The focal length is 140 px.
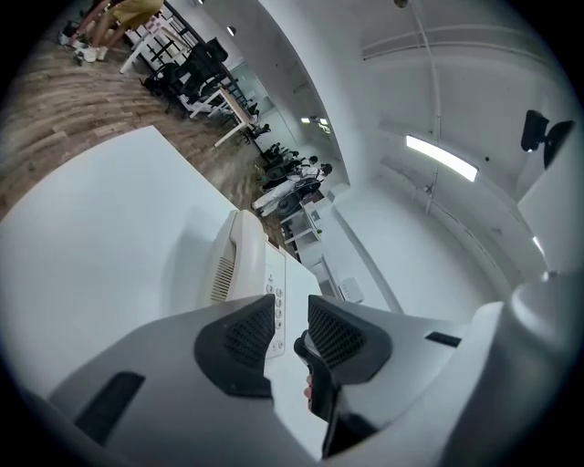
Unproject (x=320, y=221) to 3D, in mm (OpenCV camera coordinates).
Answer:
(728, -209, 3356)

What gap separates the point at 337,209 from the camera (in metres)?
3.257

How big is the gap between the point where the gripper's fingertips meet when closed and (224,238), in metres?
0.124

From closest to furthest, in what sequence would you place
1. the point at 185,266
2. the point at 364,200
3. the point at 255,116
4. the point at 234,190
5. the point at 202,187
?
the point at 185,266 < the point at 202,187 < the point at 234,190 < the point at 364,200 < the point at 255,116

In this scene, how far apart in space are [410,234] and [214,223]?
290.6 cm

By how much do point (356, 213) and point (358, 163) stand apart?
3.915 ft

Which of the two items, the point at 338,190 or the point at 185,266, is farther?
the point at 338,190

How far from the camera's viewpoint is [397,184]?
8.723 ft

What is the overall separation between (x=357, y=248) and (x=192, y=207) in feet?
8.983

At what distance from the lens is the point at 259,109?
14.208ft

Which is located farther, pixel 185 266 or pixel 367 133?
pixel 367 133

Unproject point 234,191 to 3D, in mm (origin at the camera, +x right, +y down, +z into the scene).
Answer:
(-874, -600, 2016)

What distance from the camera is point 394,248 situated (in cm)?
208.6

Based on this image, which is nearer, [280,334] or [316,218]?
[280,334]

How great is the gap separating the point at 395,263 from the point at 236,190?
9.456 ft

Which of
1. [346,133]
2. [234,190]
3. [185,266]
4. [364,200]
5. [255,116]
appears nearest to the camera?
[185,266]

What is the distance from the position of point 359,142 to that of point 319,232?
2.169 m

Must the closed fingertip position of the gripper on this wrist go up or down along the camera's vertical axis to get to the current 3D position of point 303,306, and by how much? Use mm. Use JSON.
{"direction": "down", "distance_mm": 212}

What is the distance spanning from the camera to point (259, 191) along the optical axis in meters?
3.108

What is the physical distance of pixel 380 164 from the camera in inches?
114.96

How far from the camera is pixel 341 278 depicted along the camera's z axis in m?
2.334

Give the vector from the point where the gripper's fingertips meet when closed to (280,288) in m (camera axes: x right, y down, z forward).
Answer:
(-0.028, 0.057, 0.136)

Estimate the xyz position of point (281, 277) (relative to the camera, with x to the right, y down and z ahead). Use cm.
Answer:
(-1.9, 9.5, 26.2)

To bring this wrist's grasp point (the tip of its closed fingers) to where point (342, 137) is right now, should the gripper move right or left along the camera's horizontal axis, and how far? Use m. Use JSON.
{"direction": "right", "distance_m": 1.038}

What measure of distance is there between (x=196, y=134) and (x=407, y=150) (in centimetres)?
383.2

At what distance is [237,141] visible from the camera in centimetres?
350.0

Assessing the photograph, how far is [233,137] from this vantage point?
3295 millimetres
